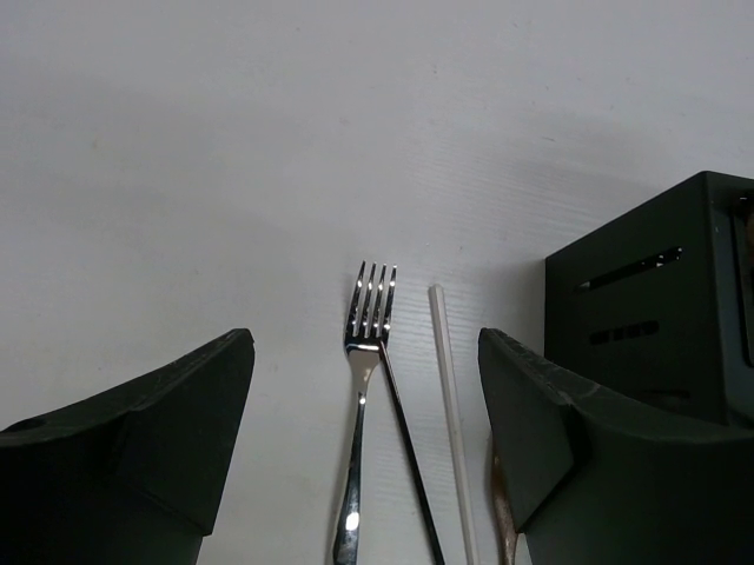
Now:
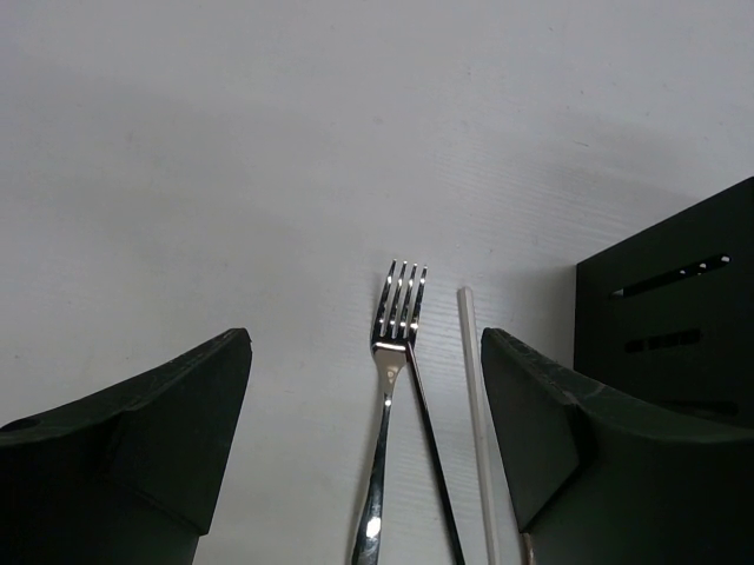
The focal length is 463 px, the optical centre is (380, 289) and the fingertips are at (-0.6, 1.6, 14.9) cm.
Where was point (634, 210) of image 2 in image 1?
[600, 202]
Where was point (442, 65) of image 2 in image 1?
[408, 63]
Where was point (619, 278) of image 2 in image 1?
[585, 271]
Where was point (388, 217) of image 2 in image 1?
[358, 217]
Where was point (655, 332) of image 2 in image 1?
[618, 323]
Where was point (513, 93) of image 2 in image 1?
[479, 90]
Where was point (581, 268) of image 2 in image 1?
[549, 262]
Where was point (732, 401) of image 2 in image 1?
[686, 390]
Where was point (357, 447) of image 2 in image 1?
[333, 446]
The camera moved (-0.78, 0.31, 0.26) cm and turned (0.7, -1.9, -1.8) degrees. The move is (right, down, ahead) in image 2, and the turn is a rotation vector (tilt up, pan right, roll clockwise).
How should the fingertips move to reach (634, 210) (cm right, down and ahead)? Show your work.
Same point in image 1: (600, 202)
Lens distortion: small
With the camera's turn undone = (600, 202) rotated by (-0.7, 1.9, 1.8) degrees = (621, 214)
Shift in x = 621 - 634 = -13 px
Pixels from centre = 621 - 380 = 241 px
Depth = (focal length × move right - pixels from centre × move ahead) / shift = (463 × (-0.78) - 241 × 0.26) / (-13) = (-361.14 - 62.66) / (-13) = -423.8 / (-13) = 32.6 cm
Right of the camera ≈ 18.1 cm
Down from the camera ≈ -5.6 cm
From the fingertips = (right, down, depth) - fingertips = (18.1, -5.6, 32.6) - (-0.6, 1.6, 14.9) = (18.7, -7.2, 17.7) cm
Between the fingers? no
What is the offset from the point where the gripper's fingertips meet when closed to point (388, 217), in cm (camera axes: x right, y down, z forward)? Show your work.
Same point in image 1: (358, 217)
Lens distortion: small
With the camera's turn undone = (358, 217) rotated by (-0.7, 1.9, 1.8) degrees = (376, 222)
Shift in x = 376 - 388 = -12 px
Pixels from centre = 376 - 380 = -4 px
Depth = (focal length × move right - pixels from centre × move ahead) / shift = (463 × (-0.78) - (-4) × 0.26) / (-12) = (-361.14 - (-1.04)) / (-12) = -360.1 / (-12) = 30.0 cm
Right of the camera = (x - centre x) × depth / focal length = (388 - 380) × 30.0 / 463 = 0.5 cm
Down from the camera = (y - centre y) × depth / focal length = (217 - 289) × 30.0 / 463 = -4.7 cm
From the fingertips = (right, down, depth) - fingertips = (0.5, -4.7, 30.0) - (-0.6, 1.6, 14.9) = (1.1, -6.3, 15.1) cm
Between the fingers? no
